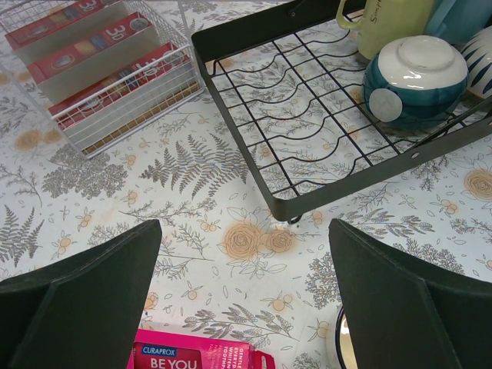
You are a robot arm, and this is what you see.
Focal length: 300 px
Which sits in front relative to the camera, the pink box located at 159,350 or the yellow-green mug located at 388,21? the pink box
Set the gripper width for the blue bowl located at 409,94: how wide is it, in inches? 4.1 in
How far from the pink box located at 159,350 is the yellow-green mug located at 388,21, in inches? 17.3 in
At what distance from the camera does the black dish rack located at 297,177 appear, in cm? 36.2 cm
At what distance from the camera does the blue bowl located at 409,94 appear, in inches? 12.6 in
